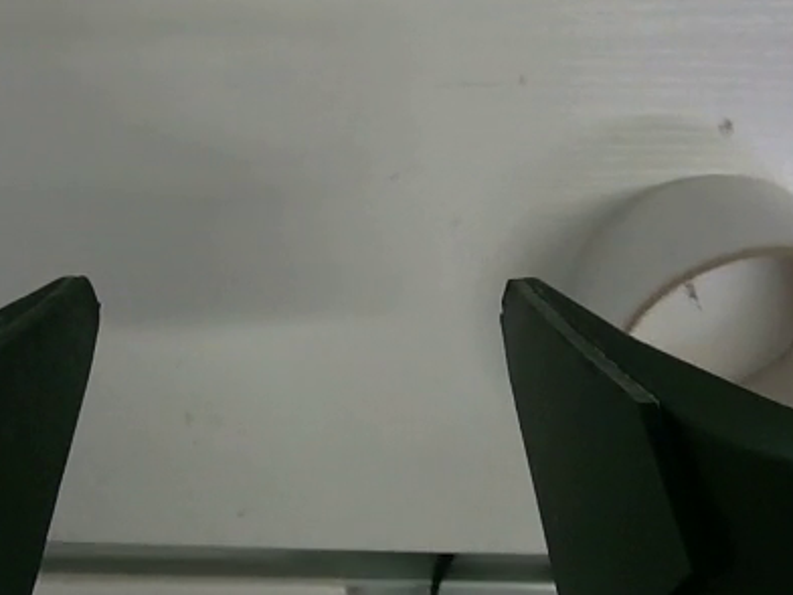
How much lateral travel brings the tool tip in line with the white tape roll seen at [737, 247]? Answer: Right by 10.8 cm
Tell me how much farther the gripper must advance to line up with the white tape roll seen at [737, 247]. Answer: 3.4 cm
